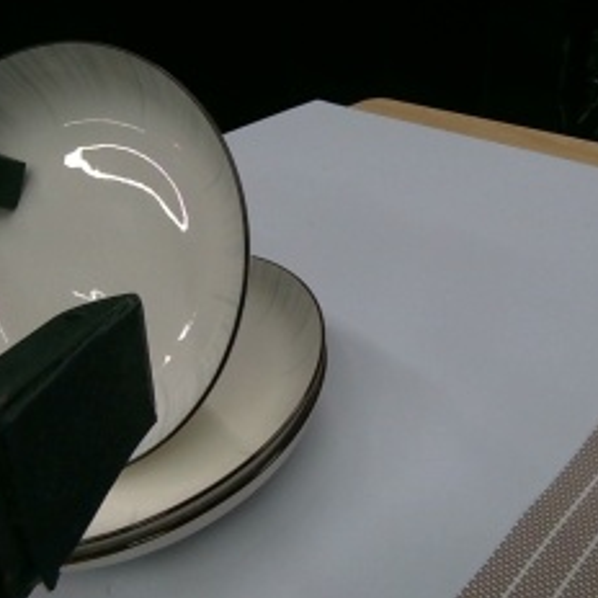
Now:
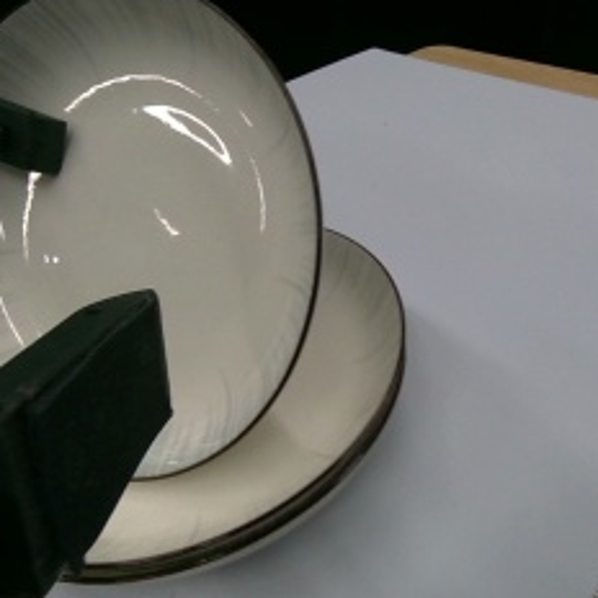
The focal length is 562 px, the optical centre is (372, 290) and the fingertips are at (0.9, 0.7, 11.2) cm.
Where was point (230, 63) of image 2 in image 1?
[175, 116]
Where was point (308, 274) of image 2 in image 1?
[236, 288]
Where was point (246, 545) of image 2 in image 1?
[177, 526]
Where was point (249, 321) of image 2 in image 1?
[183, 331]
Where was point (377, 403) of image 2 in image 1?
[299, 399]
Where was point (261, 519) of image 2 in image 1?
[190, 501]
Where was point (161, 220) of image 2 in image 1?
[106, 248]
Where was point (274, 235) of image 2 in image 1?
[207, 259]
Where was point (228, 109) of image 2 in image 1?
[170, 154]
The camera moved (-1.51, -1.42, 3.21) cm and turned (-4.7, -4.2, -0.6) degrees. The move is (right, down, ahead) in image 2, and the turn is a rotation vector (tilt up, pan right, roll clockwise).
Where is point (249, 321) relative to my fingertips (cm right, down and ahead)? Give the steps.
In image 1: (183, 331)
Lens distortion: small
Corrected for the turn = (183, 331) rotated by (4.7, 4.2, 0.6) degrees = (228, 283)
Disparity in y = 283 - 321 = -38 px
Pixels from centre = 283 - 290 = -7 px
Depth = (focal length · move down - pixels from centre · move ahead) / disparity = (562 · (-1.42) - (-7) · 3.21) / (-38) = (-798.04 - (-22.47)) / (-38) = -775.57 / (-38) = 20.4 cm
Right of the camera = (x - centre x) · depth / focal length = (249 - 372) · 20.4 / 562 = -4.5 cm
Down from the camera = (y - centre y) · depth / focal length = (321 - 290) · 20.4 / 562 = 1.1 cm
From the fingertips = (right, down, depth) - fingertips = (-4.5, 1.1, 20.4) - (0.9, 0.7, 11.2) = (-5.4, 0.4, 9.2) cm
If I closed now, would that point be between the fingertips? no
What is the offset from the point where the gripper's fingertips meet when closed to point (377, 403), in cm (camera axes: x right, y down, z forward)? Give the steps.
In image 1: (299, 399)
Lens distortion: small
Corrected for the turn = (299, 399) rotated by (4.7, 4.2, 0.6) degrees = (340, 351)
Disparity in y = 351 - 403 = -52 px
Pixels from centre = 351 - 290 = 61 px
Depth = (focal length · move down - pixels from centre · move ahead) / disparity = (562 · (-1.42) - 61 · 3.21) / (-52) = (-798.04 - 195.81) / (-52) = -993.85 / (-52) = 19.1 cm
Right of the camera = (x - centre x) · depth / focal length = (377 - 372) · 19.1 / 562 = 0.2 cm
Down from the camera = (y - centre y) · depth / focal length = (403 - 290) · 19.1 / 562 = 3.8 cm
From the fingertips = (right, down, depth) - fingertips = (0.2, 3.8, 19.1) - (0.9, 0.7, 11.2) = (-0.7, 3.1, 7.9) cm
If I closed now, would that point be between the fingertips? no
